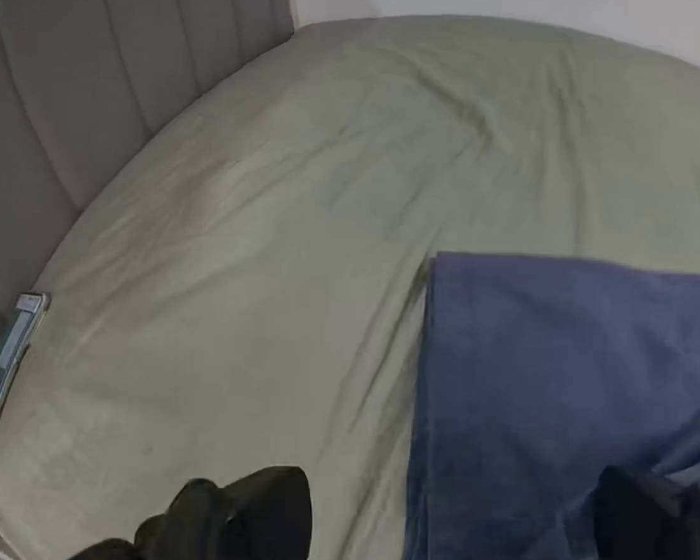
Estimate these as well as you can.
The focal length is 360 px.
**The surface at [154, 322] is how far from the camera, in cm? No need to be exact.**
About 22 centimeters

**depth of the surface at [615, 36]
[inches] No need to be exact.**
About 26 inches

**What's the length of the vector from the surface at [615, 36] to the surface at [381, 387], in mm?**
About 1106 millimeters

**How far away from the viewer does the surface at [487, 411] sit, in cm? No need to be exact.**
About 15 centimeters

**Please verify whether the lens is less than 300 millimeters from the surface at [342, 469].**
Yep

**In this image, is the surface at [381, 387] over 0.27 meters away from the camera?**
Nope

